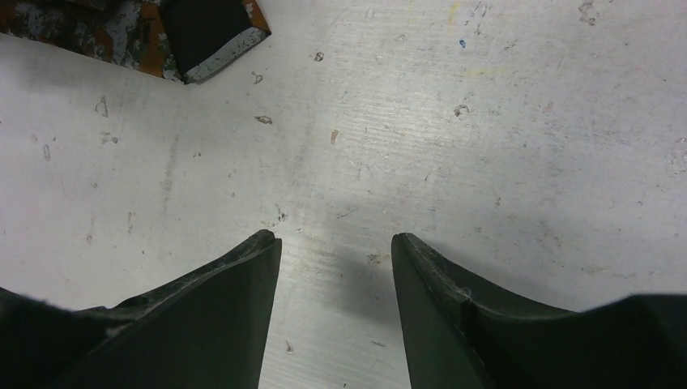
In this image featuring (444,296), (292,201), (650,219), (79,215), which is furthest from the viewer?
(79,215)

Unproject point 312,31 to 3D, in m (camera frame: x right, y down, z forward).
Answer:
(-0.015, -0.086, 0.185)

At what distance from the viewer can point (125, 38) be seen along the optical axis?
0.706ft

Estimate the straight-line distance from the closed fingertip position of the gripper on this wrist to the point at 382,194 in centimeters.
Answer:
3.9

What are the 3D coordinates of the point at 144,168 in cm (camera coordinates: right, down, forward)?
(-12.4, -1.6, 22.0)

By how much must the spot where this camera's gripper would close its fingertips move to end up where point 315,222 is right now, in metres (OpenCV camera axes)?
(-0.010, -0.003, 0.036)

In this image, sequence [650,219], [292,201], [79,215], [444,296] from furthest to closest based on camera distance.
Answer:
[79,215] > [292,201] > [650,219] > [444,296]

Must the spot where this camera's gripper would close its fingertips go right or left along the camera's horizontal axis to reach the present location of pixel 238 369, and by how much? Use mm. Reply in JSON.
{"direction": "left", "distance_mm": 25}

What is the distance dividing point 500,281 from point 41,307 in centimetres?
16.2

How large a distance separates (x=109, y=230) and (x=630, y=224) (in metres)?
0.285

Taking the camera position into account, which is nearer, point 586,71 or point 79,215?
point 586,71

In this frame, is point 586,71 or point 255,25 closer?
point 586,71

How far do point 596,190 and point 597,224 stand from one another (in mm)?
14

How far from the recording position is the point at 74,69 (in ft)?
0.782

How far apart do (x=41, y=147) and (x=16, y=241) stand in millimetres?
74

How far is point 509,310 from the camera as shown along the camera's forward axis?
65mm

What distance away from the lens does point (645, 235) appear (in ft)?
0.464

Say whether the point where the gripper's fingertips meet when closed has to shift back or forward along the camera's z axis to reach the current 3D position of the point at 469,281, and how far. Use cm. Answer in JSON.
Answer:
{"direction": "back", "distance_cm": 6.1}

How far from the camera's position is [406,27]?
17.1cm

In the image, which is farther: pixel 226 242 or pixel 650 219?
pixel 226 242

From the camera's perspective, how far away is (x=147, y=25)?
21.0 centimetres

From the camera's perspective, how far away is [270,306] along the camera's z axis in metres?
0.135

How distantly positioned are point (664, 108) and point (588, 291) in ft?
0.263

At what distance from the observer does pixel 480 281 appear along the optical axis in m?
0.089

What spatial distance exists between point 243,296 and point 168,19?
186 millimetres

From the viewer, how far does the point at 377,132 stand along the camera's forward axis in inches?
6.89

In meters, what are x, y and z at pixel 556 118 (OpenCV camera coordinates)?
(0.093, -0.033, 0.151)
